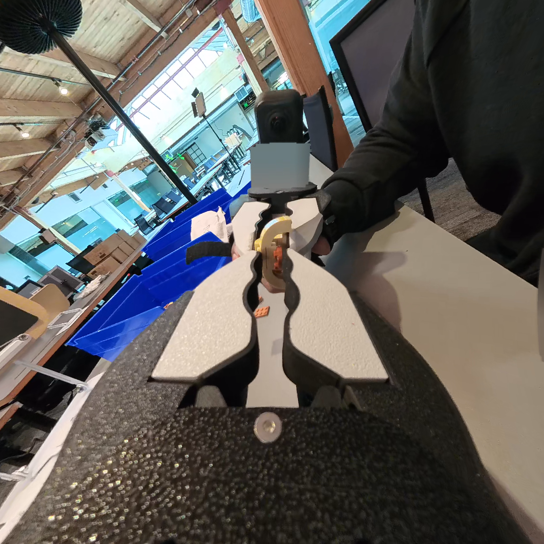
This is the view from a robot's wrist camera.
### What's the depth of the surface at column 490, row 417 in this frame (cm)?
About 14 cm.

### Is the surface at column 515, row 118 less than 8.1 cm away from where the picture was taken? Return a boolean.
False

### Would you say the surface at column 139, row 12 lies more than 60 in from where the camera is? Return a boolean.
True

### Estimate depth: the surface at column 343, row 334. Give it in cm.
Around 8 cm.

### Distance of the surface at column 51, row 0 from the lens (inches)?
That's 39 in.

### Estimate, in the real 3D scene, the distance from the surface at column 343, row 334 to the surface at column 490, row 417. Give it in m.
Just about 0.15 m.

